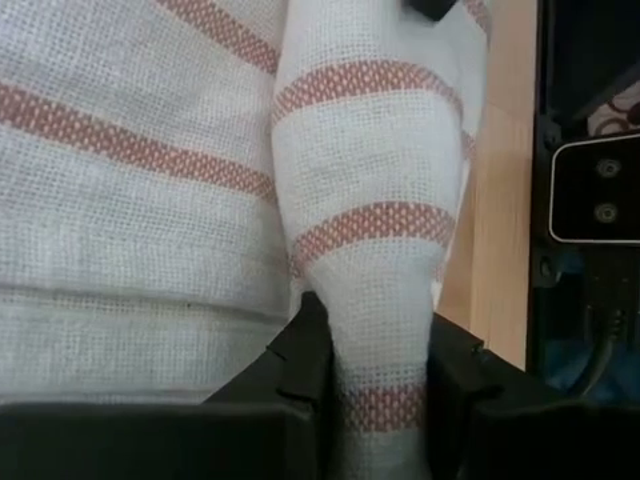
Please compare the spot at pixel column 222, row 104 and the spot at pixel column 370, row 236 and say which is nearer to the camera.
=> Checking the spot at pixel column 222, row 104 against the spot at pixel column 370, row 236, the one with less depth is the spot at pixel column 370, row 236.
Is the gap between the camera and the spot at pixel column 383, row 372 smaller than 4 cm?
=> No
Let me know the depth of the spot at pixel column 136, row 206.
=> The z-distance from the camera to the spot at pixel column 136, row 206 is 9.6 cm.
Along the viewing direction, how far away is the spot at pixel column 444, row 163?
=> In camera coordinates, the spot at pixel column 444, row 163 has a depth of 8.9 cm.
